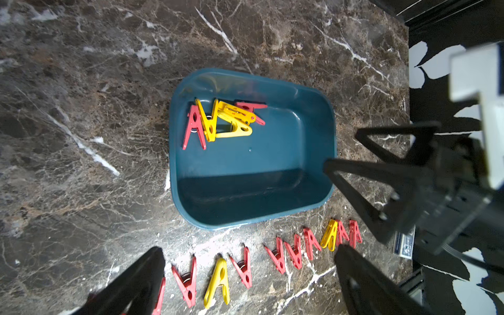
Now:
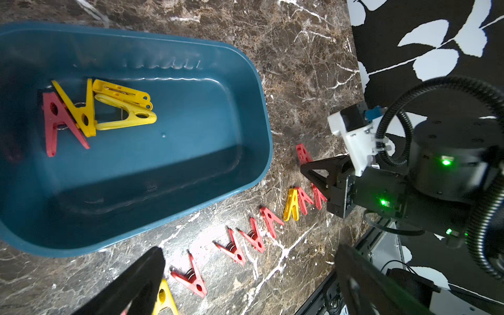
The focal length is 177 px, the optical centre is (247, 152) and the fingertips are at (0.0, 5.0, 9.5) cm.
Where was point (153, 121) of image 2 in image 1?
[249, 134]
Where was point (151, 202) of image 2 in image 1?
[235, 201]
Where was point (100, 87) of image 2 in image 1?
[223, 106]
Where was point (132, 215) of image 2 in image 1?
[224, 208]
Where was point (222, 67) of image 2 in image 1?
[303, 103]
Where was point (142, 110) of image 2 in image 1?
[246, 125]
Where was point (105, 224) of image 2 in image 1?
[207, 210]
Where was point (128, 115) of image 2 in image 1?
[236, 128]
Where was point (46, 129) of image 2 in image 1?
[187, 130]
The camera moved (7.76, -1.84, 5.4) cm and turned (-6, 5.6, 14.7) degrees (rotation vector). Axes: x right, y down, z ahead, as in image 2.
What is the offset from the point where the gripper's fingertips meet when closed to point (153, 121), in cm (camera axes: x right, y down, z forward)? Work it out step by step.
Same point in image 1: (249, 134)
Lens distortion: small
Without the rotation = (249, 134) rotated by (6, -5.6, -14.7) degrees = (225, 117)
Parallax in x = 225 - 153 = 72 px
Pixels from centre = 225 - 247 = -22 px
Depth = (focal length * move right - pixels from centre * move ahead) / parallax = (177 * 7.76 - (-22) * 5.4) / 72 = (1373.52 - (-118.8)) / 72 = 1492.32 / 72 = 20.7 cm
Right of the camera ~ -11.0 cm
Down from the camera ~ -3.4 cm
Offset = (right, down, depth) - fingertips = (-11.0, -3.4, 20.7) - (0.0, 5.0, 9.5) = (-11.0, -8.4, 11.2) cm
If I closed now, would that point be between the fingertips? no
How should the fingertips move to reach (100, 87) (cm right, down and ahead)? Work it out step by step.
Same point in image 1: (223, 106)
Lens distortion: small
Without the rotation = (223, 106) rotated by (6, -5.6, -14.7) degrees = (190, 95)
Parallax in x = 190 - 100 = 90 px
Pixels from centre = 190 - 247 = -57 px
Depth = (focal length * move right - pixels from centre * move ahead) / parallax = (177 * 7.76 - (-57) * 5.4) / 90 = (1373.52 - (-307.8)) / 90 = 1681.32 / 90 = 18.7 cm
Right of the camera ~ -15.6 cm
Down from the camera ~ -6.5 cm
Offset = (right, down, depth) - fingertips = (-15.6, -6.5, 18.7) - (0.0, 5.0, 9.5) = (-15.6, -11.5, 9.2) cm
If I closed now, would that point be between the fingertips? no
